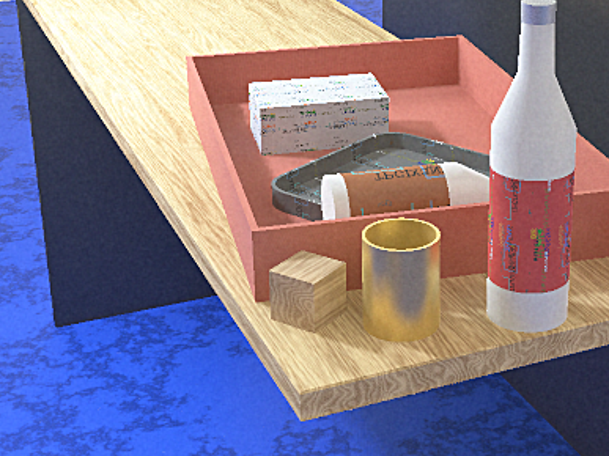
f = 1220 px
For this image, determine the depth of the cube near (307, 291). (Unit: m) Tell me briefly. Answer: I'd say 1.110 metres.
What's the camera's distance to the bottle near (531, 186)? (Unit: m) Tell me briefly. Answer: Estimated at 1.047 metres.
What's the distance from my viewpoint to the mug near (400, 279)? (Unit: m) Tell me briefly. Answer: 1.075 metres, roughly.
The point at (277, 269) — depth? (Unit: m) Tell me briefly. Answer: Roughly 1.131 metres from the viewpoint.
